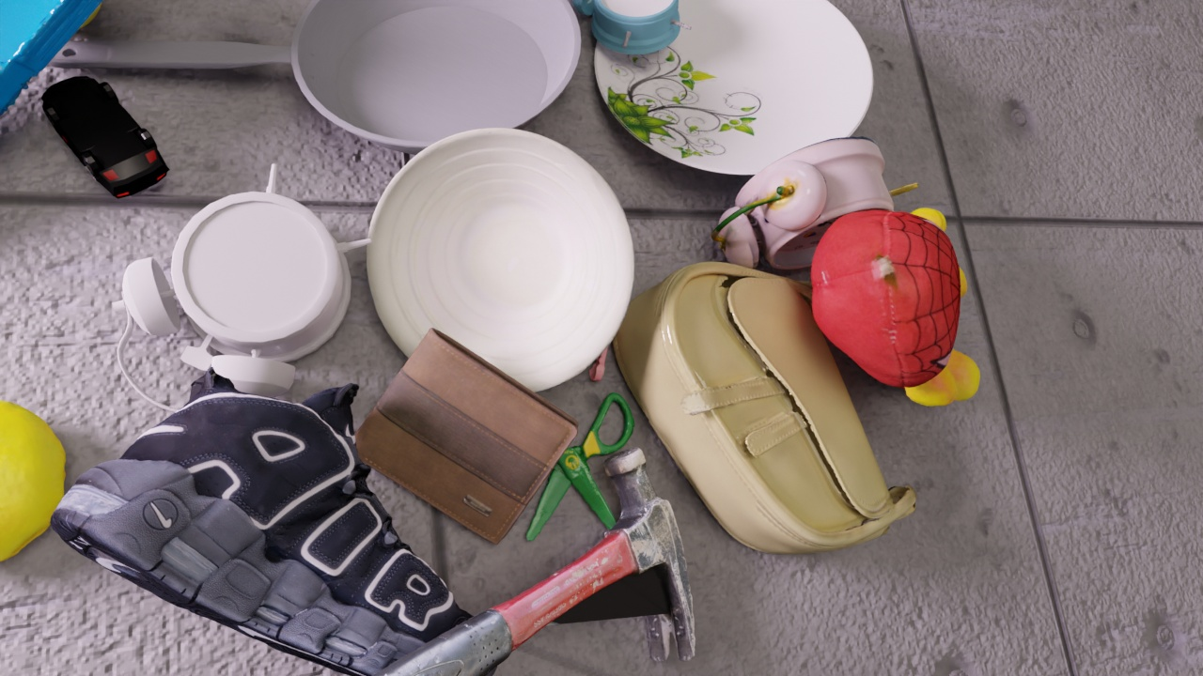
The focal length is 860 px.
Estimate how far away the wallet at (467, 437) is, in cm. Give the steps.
Opposite edges: (386, 388), (539, 489)
True size ≈ 12.0 cm
Size in the image = √((539 − 386)² + (489 − 388)²) = 183 px
Distance from the camera = focal length × true size ÷ size in the image = 860 × 12.0 ÷ 183 = 56.4 cm
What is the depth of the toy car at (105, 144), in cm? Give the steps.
Opposite edges: (59, 81), (148, 188)
True size ≈ 8.9 cm
Size in the image = √((148 − 59)² + (188 − 81)²) = 139 px
Distance from the camera = focal length × true size ÷ size in the image = 860 × 8.9 ÷ 139 = 55.1 cm
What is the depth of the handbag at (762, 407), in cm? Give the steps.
Opposite edges: (686, 266), (835, 549)
True size ≈ 23.4 cm
Size in the image = √((835 − 686)² + (549 − 266)²) = 320 px
Distance from the camera = focal length × true size ÷ size in the image = 860 × 23.4 ÷ 320 = 62.9 cm
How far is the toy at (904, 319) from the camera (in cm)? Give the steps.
Opposite edges: (922, 208), (922, 405)
True size ≈ 14.5 cm
Size in the image = 405 − 208 = 197 px
Distance from the camera = focal length × true size ÷ size in the image = 860 × 14.5 ÷ 197 = 63.3 cm
